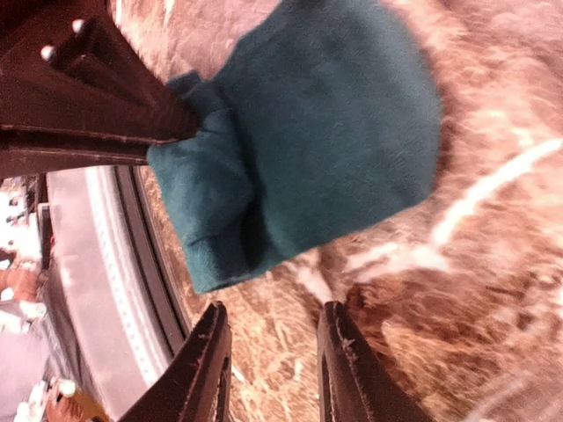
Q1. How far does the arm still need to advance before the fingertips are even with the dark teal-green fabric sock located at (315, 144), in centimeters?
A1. ~3.7 centimeters

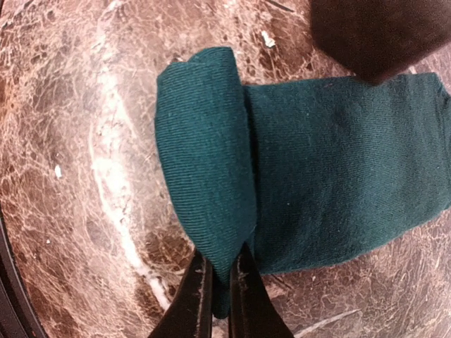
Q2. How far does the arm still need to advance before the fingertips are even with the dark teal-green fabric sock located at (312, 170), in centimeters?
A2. ~2.7 centimeters

